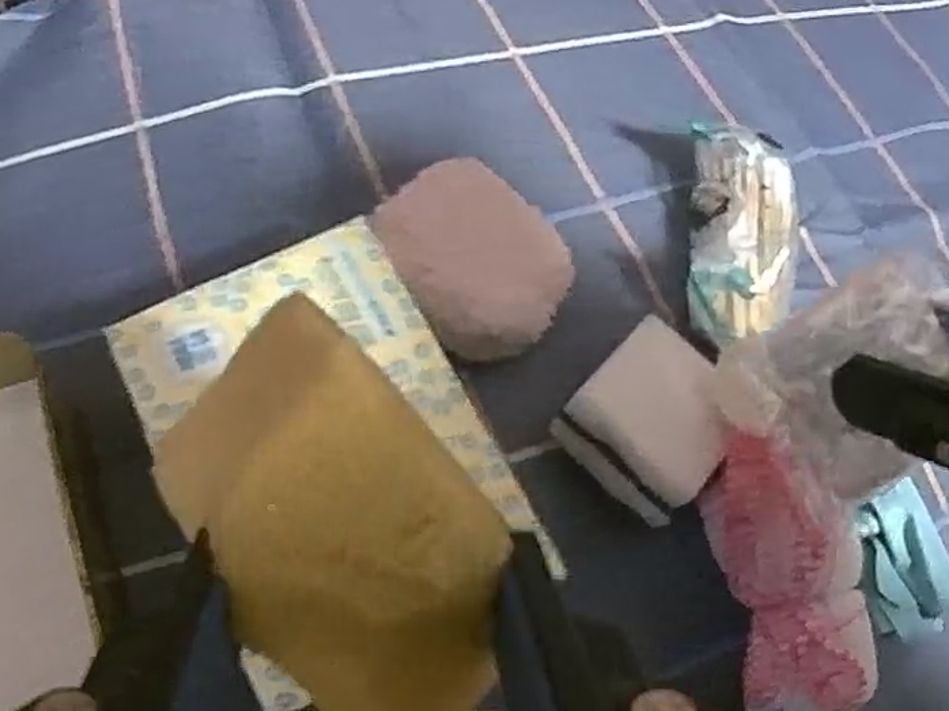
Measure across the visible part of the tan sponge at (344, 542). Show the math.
Physical size ≈ 6.4 cm
Endpoints: (206, 390), (482, 694)
Size in pixels = √((482 - 206)² + (694 - 390)²) = 411 px
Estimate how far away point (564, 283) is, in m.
0.299
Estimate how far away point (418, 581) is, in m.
0.110
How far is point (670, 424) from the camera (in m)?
0.269
